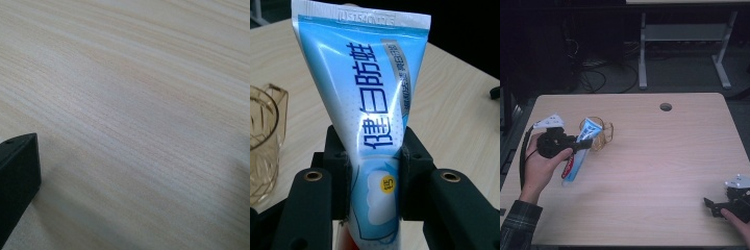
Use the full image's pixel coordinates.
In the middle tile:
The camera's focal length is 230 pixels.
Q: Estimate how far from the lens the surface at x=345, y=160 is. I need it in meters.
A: Approximately 0.076 meters.
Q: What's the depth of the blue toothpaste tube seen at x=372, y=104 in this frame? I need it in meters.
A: Roughly 0.085 meters.
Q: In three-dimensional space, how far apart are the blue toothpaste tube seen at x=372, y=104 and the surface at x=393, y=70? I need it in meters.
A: roughly 0.017 meters
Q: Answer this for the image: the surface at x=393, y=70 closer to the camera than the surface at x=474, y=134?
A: Yep
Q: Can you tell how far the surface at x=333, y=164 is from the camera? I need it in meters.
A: 0.075 meters, roughly.
